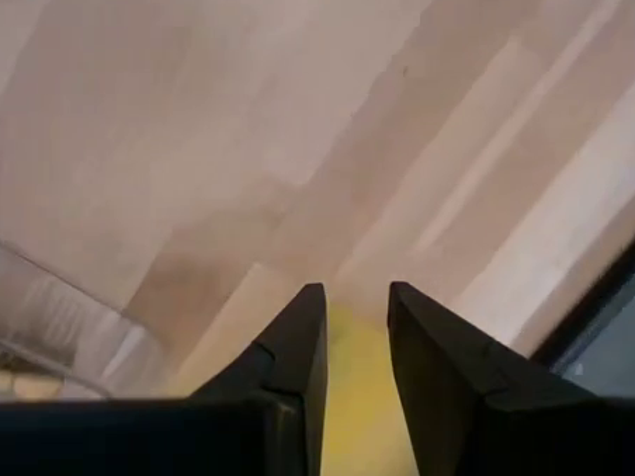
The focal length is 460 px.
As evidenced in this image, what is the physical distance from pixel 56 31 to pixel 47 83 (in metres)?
0.022

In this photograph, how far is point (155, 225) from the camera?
232 millimetres

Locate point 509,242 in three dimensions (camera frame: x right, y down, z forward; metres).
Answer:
(0.129, 0.003, 0.309)

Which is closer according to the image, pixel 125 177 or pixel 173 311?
pixel 125 177

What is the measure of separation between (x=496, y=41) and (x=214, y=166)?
0.547 feet

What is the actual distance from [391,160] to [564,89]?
0.383ft

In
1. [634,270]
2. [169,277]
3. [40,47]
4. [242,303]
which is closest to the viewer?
[40,47]

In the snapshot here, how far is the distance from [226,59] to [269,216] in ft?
0.272

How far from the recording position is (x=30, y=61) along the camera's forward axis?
7.38 inches

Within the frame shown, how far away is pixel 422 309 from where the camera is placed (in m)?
0.088

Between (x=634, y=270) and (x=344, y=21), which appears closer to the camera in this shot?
(x=344, y=21)

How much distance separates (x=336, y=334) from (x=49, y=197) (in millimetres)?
179

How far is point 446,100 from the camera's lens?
0.253 metres

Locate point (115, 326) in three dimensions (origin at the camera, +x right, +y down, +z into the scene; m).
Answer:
(-0.111, 0.049, 0.246)

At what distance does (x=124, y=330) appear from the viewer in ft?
0.817

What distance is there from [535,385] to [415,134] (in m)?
0.211

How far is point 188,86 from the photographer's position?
0.690 feet

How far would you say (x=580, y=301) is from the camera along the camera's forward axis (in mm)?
354

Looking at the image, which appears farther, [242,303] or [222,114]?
[242,303]

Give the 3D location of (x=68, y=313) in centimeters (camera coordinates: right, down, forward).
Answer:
(-13.1, 4.0, 23.4)

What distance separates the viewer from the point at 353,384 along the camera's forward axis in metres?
0.314

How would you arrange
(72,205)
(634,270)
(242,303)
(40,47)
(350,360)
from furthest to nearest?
(634,270) → (350,360) → (242,303) → (72,205) → (40,47)

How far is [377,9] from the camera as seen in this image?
0.222 meters
